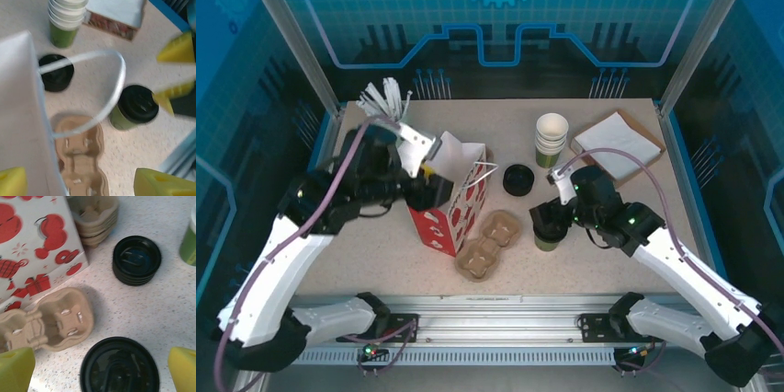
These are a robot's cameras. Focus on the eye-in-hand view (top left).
Measured only along the gripper's pointing direction, how far away from the fingertips is the coffee located at (x=136, y=103)? Answer in a sentence.
It's 28.7 cm.
What lateral correction lines the TCP up with the coffee located at (x=136, y=103)? Tell me briefly.
Roughly 11.2 cm right.
